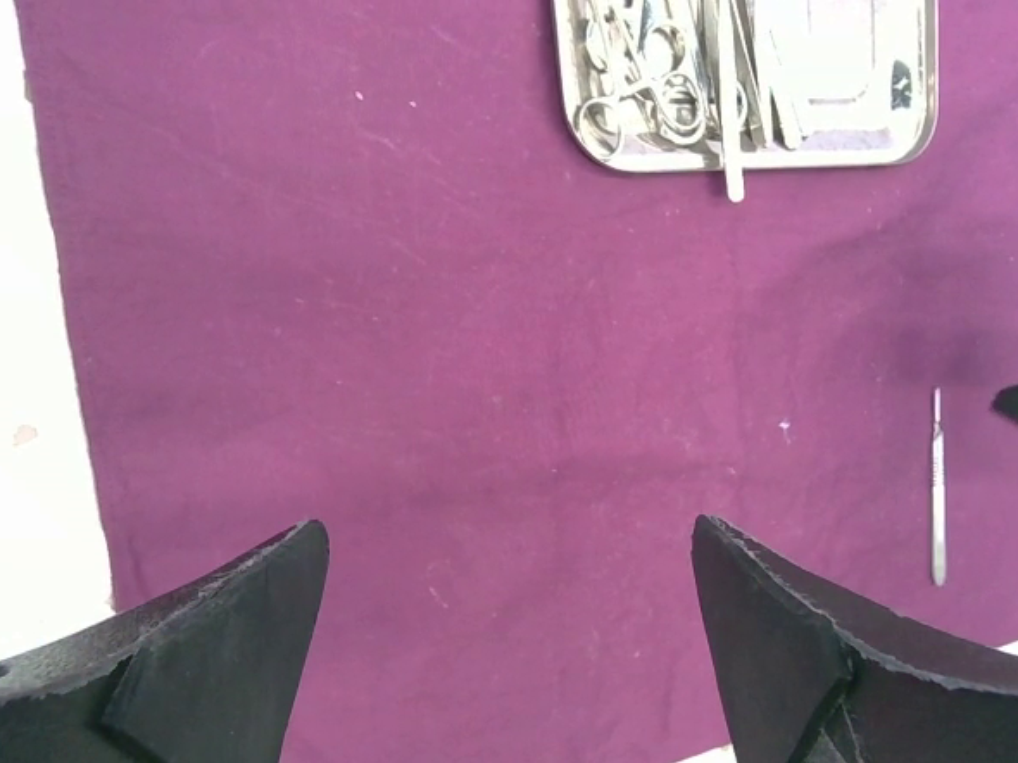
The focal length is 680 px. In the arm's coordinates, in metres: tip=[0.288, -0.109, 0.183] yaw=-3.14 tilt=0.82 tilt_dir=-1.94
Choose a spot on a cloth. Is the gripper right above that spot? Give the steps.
Cloth: pixel (366, 306)
Spot straight below the gripper: (389, 438)
Gap right in the picture ≈ -0.010 m
Gap up in the picture ≈ 0.059 m
Picture right, in the arm's axes = (cos(yaw), sin(yaw)) = (cos(-3.14), sin(-3.14)) = (-1.000, -0.002)
Picture up, in the arm's axes = (-sin(yaw), cos(yaw)) = (0.002, -1.000)
Move = gap right × picture right + gap up × picture up = -0.010 × (-1.000, -0.002) + 0.059 × (0.002, -1.000) = (0.010, -0.059) m
New position = tip + move = (0.288, -0.109) + (0.010, -0.059) = (0.298, -0.168) m
Distance to move = √(0.010² + (-0.059)²) = 0.060 m
Lined up (within 0.02 m)? 0.060 ≥ 0.02, so no
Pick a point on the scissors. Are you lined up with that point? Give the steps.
Scissors: pixel (668, 99)
Spot straight below the gripper: (389, 438)
Gap right in the picture ≈ 0.139 m
Gap up in the picture ≈ 0.167 m
Picture right, in the arm's axes = (cos(yaw), sin(yaw)) = (cos(-3.14), sin(-3.14)) = (-1.000, -0.002)
Picture up, in the arm's axes = (-sin(yaw), cos(yaw)) = (0.002, -1.000)
Move = gap right × picture right + gap up × picture up = 0.139 × (-1.000, -0.002) + 0.167 × (0.002, -1.000) = (-0.139, -0.167) m
New position = tip + move = (0.288, -0.109) + (-0.139, -0.167) = (0.149, -0.276) m
Distance to move = √((-0.139)² + (-0.167)²) = 0.217 m
Lined up (within 0.02 m)? 0.217 ≥ 0.02, so no
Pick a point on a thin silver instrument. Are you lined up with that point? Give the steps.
Thin silver instrument: pixel (937, 397)
Spot straight below the gripper: (389, 438)
Gap right in the picture ≈ 0.353 m
Gap up in the picture ≈ 0.011 m
Picture right, in the arm's axes = (cos(yaw), sin(yaw)) = (cos(-3.14), sin(-3.14)) = (-1.000, -0.002)
Picture up, in the arm's axes = (-sin(yaw), cos(yaw)) = (0.002, -1.000)
Move = gap right × picture right + gap up × picture up = 0.353 × (-1.000, -0.002) + 0.011 × (0.002, -1.000) = (-0.353, -0.012) m
New position = tip + move = (0.288, -0.109) + (-0.353, -0.012) = (-0.065, -0.121) m
Distance to move = √((-0.353)² + (-0.012)²) = 0.353 m
Lined up (within 0.02 m)? 0.353 ≥ 0.02, so no
